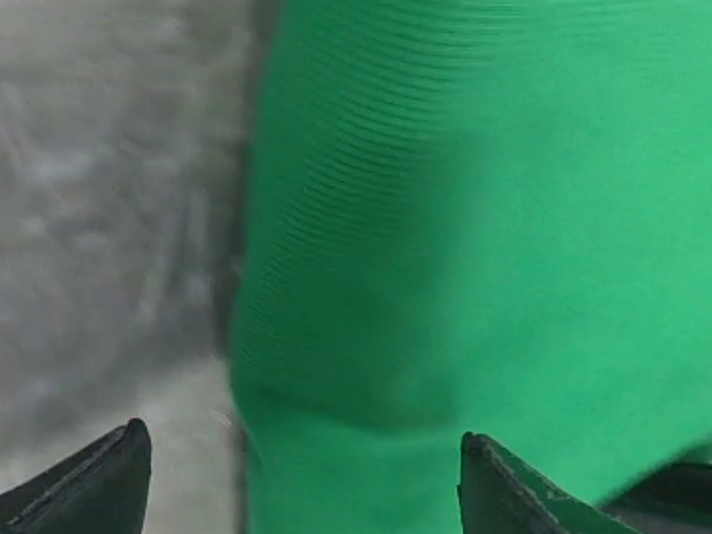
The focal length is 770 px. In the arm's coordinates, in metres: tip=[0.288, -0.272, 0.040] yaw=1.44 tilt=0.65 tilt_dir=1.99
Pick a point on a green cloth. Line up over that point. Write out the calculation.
Green cloth: at (556, 103)
Going straight down, the gripper lands at: (273, 415)
Gap right in the picture ≈ 0.056 m
Gap up in the picture ≈ 0.058 m
Picture right, in the arm's axes = (cos(yaw), sin(yaw)) = (cos(1.44), sin(1.44)) = (0.130, 0.991)
Picture up, in the arm's axes = (-sin(yaw), cos(yaw)) = (-0.991, 0.130)
Move = gap right * picture right + gap up * picture up = 0.056 * (0.130, 0.991) + 0.058 * (-0.991, 0.130) = (-0.050, 0.063) m
Goal = tip + move = (0.288, -0.272) + (-0.050, 0.063) = (0.238, -0.209) m
Distance to move = sqrt((-0.050)^2 + 0.063^2) = 0.080 m
Lined up to begin with (within 0.02 m)? 0.080 >= 0.02, so no
